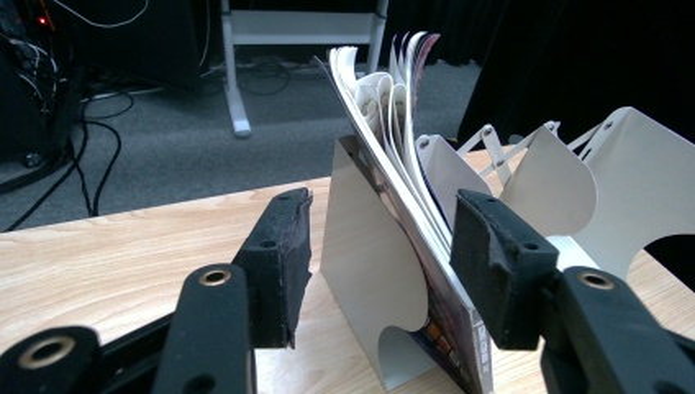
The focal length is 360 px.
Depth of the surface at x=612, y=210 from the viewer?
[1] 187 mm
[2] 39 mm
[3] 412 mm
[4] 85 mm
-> [3]
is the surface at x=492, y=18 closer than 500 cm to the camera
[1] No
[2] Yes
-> [2]
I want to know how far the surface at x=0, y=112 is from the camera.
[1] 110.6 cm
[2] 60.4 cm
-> [1]
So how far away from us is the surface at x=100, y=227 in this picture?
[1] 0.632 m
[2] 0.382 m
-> [2]
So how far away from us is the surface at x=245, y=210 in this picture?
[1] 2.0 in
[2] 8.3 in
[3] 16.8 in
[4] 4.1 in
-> [3]
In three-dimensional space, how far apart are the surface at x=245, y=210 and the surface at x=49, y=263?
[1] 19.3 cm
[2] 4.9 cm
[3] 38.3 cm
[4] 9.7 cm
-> [1]
